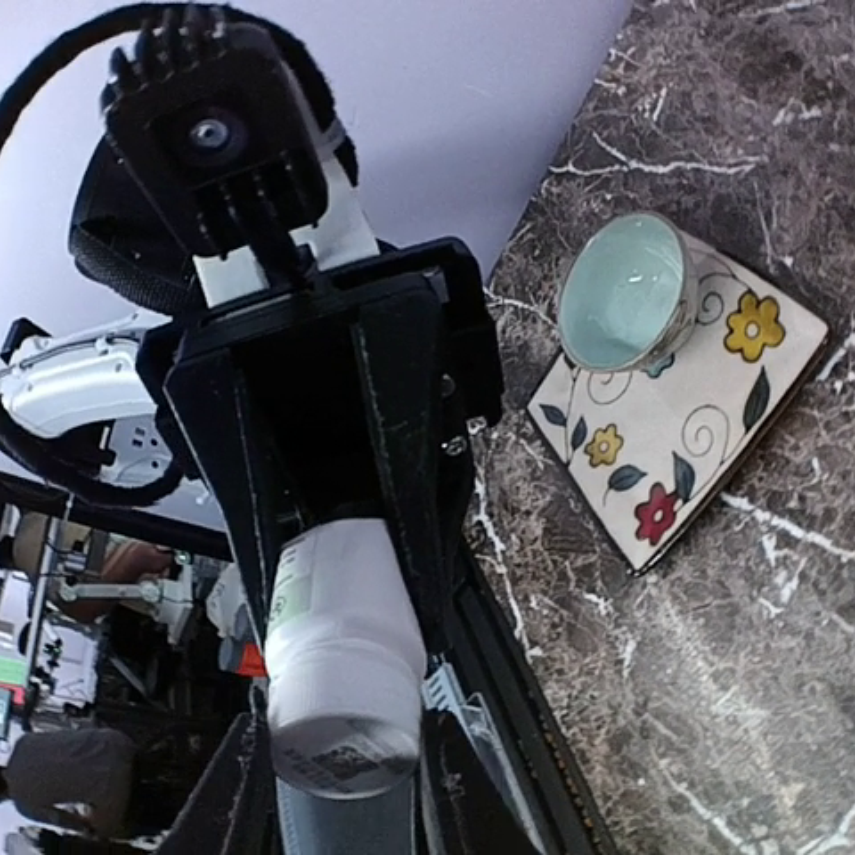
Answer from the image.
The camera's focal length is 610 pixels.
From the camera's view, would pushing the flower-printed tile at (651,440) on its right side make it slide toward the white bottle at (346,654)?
Yes.
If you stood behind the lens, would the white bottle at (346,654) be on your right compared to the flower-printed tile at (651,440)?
No.
